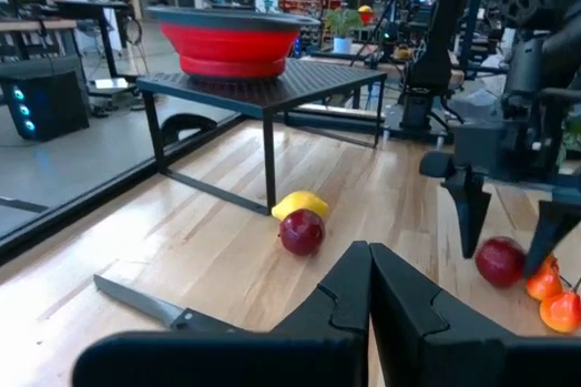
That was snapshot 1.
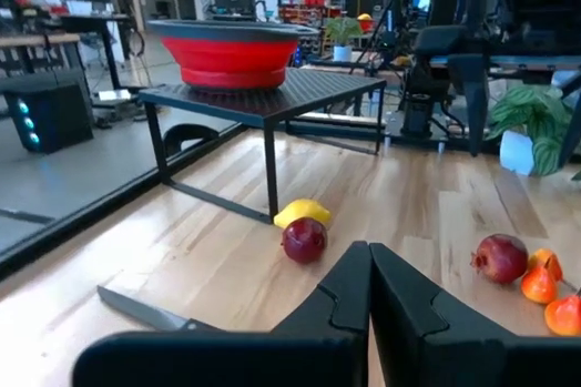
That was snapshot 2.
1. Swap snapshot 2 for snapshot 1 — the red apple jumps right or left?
right
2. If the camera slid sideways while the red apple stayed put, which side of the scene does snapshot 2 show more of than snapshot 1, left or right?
right
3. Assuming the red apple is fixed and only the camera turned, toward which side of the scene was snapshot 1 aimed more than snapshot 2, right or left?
left
